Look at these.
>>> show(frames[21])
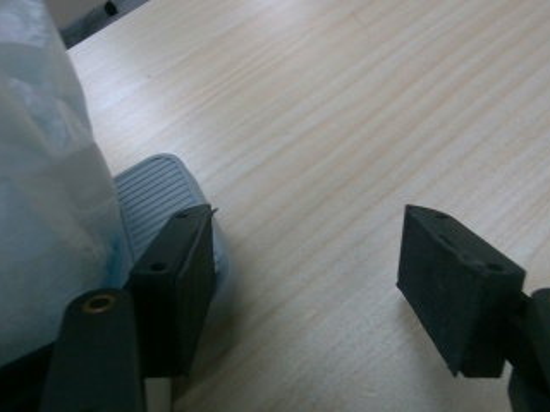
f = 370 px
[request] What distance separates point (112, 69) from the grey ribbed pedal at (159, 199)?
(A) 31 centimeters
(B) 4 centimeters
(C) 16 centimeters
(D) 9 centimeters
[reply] (C)
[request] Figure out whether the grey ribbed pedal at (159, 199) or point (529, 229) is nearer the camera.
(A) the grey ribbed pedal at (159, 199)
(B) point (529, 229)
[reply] (B)
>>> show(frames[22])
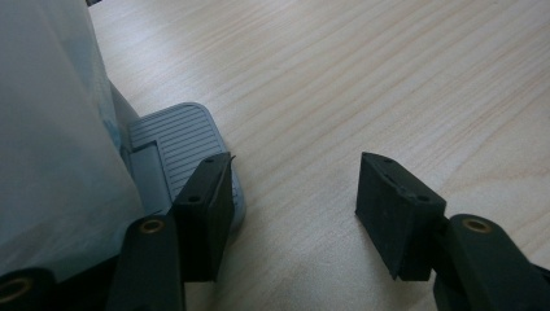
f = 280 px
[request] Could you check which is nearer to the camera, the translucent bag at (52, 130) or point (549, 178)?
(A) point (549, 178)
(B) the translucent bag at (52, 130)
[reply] (B)
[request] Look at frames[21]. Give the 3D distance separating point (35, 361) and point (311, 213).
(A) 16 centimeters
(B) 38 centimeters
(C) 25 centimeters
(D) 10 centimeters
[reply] (D)
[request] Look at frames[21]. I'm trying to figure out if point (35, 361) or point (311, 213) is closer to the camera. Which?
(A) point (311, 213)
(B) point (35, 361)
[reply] (B)
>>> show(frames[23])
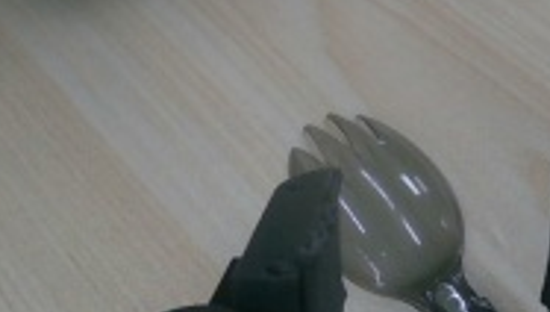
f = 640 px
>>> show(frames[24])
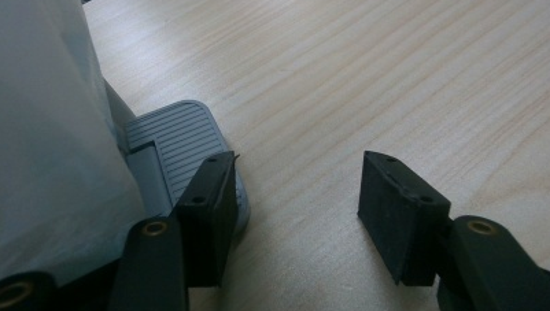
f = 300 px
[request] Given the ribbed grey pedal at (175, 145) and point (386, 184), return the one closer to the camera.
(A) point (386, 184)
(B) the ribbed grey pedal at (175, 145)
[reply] (A)
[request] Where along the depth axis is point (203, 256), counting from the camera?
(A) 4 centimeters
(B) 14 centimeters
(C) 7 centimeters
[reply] (C)
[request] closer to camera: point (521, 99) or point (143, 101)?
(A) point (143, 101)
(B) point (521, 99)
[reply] (B)
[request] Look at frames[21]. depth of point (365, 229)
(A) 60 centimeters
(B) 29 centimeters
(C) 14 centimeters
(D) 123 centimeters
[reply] (C)
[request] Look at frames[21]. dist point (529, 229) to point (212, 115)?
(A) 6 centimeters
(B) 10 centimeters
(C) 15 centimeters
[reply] (C)
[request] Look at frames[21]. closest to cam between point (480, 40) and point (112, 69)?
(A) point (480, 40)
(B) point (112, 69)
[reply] (A)
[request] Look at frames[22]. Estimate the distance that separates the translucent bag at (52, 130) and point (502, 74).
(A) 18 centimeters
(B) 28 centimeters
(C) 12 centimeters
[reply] (A)
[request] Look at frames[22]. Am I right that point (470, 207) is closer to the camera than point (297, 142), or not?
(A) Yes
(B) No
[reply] (A)
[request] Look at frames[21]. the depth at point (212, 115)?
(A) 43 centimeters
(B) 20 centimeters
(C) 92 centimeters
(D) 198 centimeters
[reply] (B)
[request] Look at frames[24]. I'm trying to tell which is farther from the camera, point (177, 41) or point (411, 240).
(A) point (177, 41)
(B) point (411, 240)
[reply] (A)
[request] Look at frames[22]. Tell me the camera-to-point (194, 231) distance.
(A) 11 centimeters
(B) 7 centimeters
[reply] (B)
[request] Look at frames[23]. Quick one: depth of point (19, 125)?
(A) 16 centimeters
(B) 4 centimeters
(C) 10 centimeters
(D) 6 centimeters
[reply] (A)
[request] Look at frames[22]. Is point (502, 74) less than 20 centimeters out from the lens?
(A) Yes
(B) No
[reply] (A)
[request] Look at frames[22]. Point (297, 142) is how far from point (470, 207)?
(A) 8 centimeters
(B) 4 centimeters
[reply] (A)
